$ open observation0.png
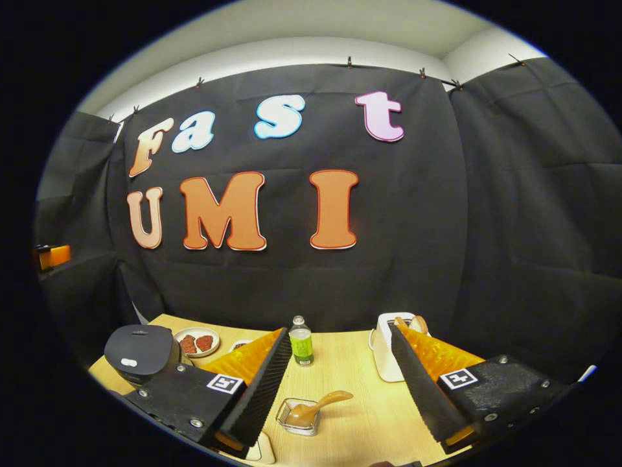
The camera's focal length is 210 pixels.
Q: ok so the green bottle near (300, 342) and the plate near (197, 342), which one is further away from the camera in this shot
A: plate
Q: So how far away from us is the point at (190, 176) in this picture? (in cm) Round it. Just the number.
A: 71
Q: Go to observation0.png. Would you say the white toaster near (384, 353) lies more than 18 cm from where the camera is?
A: yep
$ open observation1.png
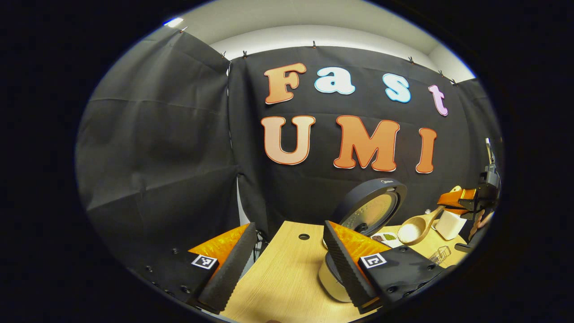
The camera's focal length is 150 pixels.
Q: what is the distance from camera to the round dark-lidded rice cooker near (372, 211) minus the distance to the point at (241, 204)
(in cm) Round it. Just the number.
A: -67
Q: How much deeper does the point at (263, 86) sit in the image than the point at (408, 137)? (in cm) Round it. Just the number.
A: 20
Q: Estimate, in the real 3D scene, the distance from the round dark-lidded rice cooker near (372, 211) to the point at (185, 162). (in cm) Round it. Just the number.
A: 75
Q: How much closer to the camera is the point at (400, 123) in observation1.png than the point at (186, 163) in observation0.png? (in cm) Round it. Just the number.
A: 13
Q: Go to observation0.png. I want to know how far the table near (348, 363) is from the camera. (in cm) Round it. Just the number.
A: 52
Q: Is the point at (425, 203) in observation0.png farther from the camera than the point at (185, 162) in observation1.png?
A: yep
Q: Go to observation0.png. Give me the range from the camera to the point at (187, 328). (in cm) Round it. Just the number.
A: 68
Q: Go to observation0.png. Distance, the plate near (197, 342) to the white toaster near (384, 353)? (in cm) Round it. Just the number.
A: 67
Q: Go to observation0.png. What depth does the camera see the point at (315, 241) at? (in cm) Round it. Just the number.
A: 72
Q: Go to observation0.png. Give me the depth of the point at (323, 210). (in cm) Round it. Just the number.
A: 70
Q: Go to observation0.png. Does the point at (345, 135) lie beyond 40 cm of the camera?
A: yep
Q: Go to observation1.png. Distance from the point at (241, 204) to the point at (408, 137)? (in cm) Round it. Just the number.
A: 121
